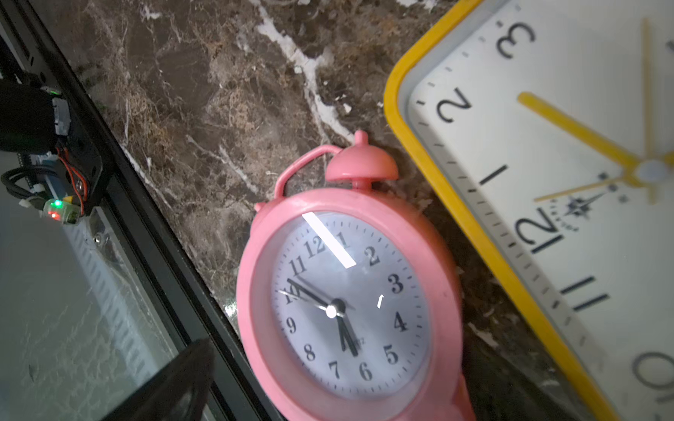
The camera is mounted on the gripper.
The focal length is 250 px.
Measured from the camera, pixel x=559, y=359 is 7.6cm away.
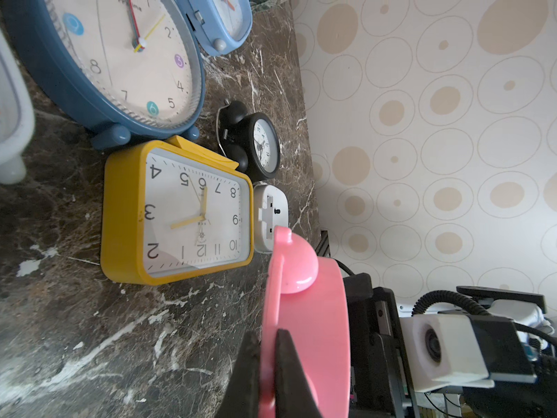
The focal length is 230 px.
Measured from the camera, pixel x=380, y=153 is 65.5cm away.
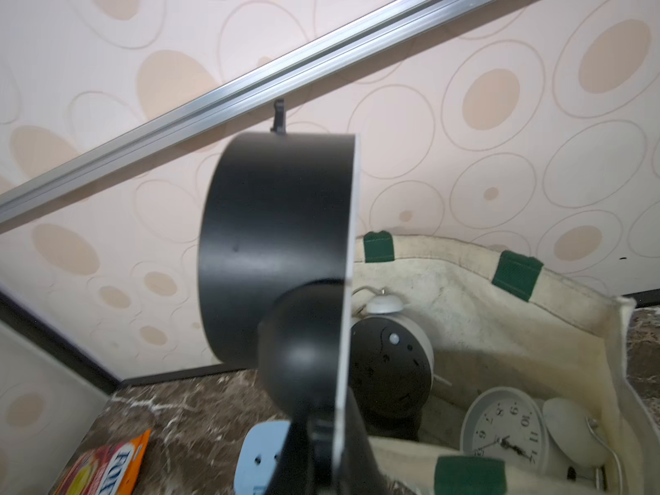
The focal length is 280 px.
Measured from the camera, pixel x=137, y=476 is 46.4cm away.
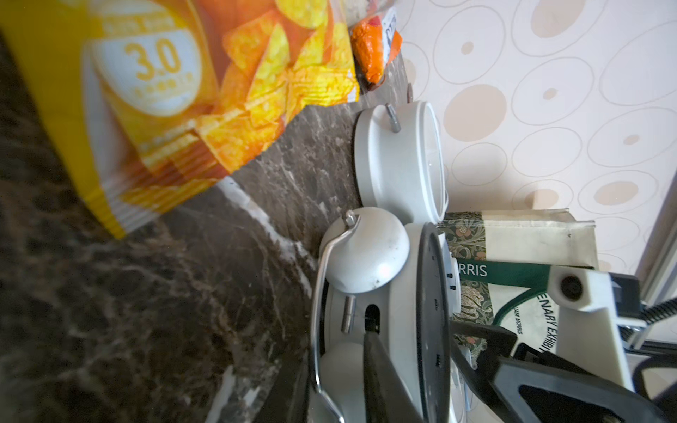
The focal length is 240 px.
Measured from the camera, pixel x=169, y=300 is 7.3cm away.
